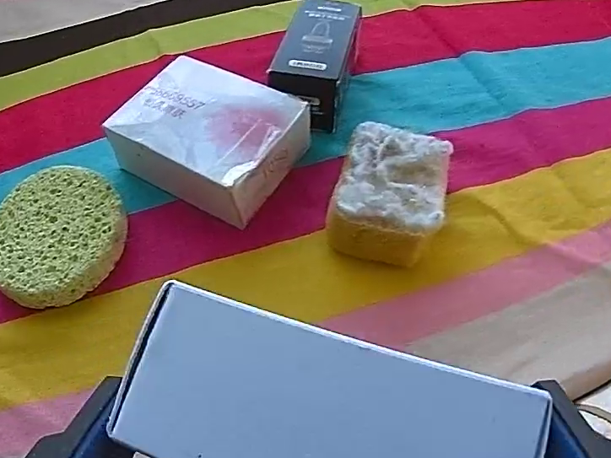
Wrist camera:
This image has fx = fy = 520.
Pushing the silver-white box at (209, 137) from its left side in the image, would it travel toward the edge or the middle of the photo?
The middle.
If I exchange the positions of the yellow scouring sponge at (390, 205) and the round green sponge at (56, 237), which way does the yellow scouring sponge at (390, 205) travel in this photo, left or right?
Left.
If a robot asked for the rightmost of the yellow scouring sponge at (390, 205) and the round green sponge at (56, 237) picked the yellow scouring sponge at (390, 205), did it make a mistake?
No.
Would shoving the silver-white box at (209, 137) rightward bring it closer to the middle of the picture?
Yes.
